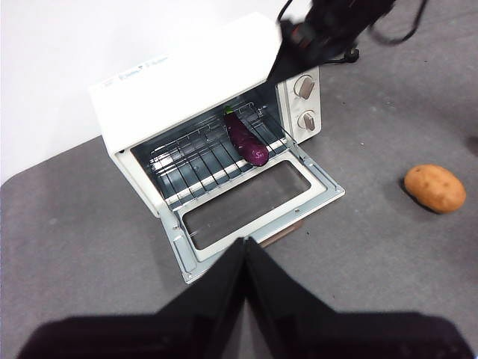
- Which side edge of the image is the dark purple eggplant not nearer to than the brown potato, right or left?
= right
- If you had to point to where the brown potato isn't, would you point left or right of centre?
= left
